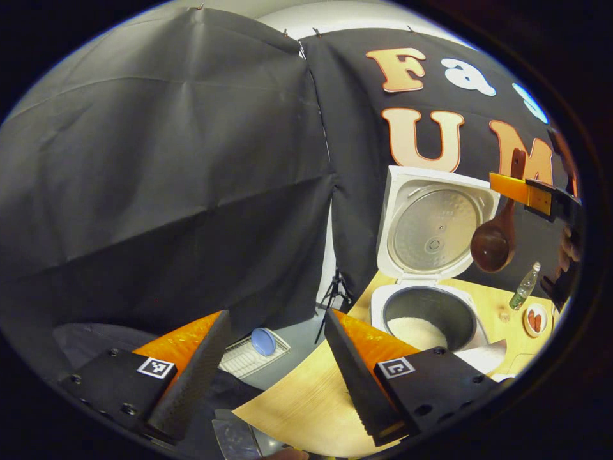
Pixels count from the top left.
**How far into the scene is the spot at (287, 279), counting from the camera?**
Around 934 millimetres.

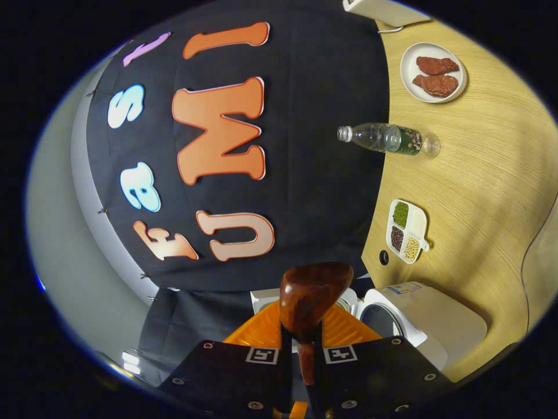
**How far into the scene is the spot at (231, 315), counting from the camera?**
Around 856 millimetres.

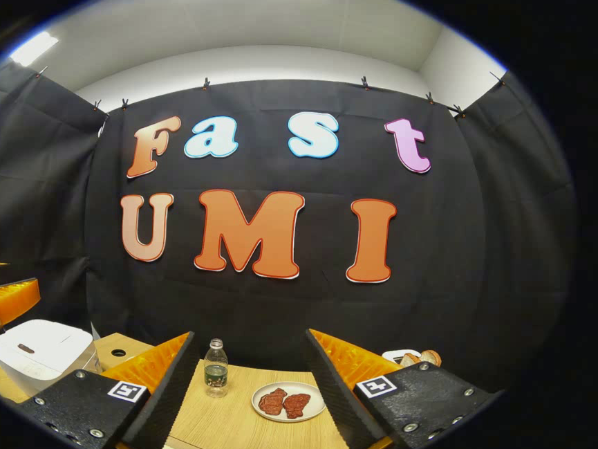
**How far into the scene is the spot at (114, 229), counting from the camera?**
Around 805 millimetres.

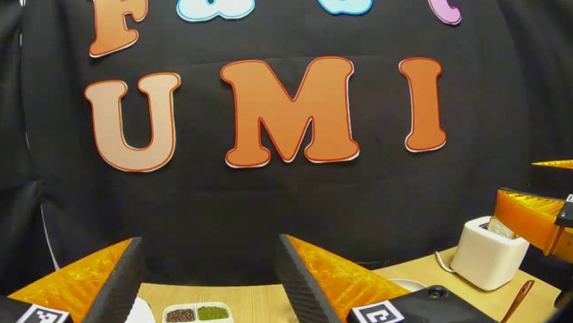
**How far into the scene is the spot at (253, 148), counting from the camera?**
Around 745 millimetres.

